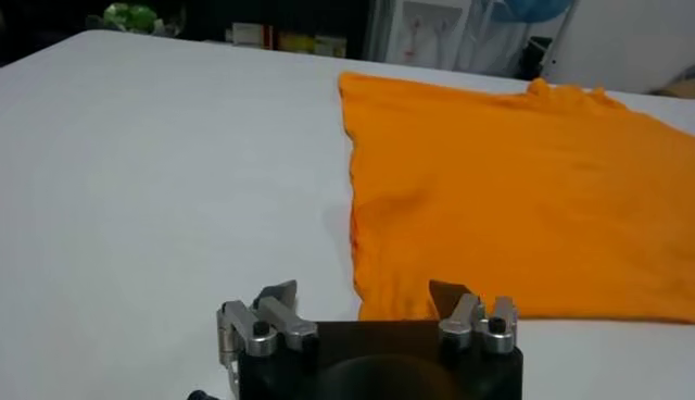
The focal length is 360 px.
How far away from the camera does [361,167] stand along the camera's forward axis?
354 mm

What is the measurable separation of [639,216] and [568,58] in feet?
6.327

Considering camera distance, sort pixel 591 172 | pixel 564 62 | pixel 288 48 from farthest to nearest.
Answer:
pixel 564 62 → pixel 288 48 → pixel 591 172

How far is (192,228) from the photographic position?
10.62 inches

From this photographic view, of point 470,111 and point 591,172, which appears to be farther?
point 470,111

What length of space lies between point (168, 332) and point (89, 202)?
5.75 inches

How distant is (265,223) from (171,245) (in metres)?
0.069

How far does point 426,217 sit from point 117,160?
0.934 feet

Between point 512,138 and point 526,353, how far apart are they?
0.311 meters

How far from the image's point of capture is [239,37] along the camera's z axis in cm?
159.9

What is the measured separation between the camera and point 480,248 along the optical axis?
0.283m

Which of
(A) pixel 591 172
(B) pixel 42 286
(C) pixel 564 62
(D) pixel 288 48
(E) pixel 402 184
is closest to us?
(B) pixel 42 286

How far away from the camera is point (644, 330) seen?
241 mm

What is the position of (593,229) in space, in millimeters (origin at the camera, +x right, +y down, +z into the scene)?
(219, 24, 320)

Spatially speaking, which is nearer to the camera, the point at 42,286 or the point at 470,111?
the point at 42,286

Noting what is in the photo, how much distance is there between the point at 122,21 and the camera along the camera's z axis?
1422 mm

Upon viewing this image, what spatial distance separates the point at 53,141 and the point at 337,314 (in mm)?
324

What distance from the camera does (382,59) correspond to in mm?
1504

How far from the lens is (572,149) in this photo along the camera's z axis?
44.9cm

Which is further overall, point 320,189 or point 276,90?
point 276,90

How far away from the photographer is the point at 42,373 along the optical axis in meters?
0.180

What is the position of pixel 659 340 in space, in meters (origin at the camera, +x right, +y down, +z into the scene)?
(0.206, 0.091, 0.236)

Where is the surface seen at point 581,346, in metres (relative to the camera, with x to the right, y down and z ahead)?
(0.147, 0.091, 0.224)
